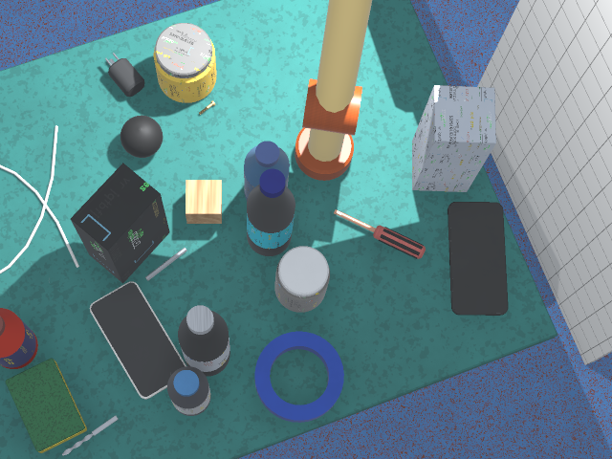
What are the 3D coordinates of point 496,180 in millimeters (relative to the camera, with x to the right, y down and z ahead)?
(421, -109, 2524)

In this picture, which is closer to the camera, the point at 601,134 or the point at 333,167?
the point at 333,167

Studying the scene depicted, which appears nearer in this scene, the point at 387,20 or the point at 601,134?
the point at 387,20

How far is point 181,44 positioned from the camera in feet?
4.926

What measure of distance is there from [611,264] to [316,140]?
33.53 inches

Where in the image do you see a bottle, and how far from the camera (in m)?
[189, 391], 1.349 m

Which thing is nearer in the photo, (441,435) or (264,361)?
(264,361)

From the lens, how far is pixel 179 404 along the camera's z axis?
138.0 centimetres

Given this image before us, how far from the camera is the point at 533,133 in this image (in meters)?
2.252

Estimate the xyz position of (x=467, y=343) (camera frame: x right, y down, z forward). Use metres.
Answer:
(0.213, 0.151, 1.509)

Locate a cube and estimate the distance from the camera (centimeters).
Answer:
[204,201], 149.6 centimeters

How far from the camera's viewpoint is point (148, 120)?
1.518 m

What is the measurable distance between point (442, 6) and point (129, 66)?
4.078 ft

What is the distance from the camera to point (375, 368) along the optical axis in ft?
4.901

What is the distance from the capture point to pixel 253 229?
1.429 metres

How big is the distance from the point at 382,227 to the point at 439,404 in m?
0.945

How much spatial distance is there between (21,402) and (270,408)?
1.023ft

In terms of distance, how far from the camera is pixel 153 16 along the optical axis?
2591 mm

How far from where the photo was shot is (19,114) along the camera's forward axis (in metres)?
1.566
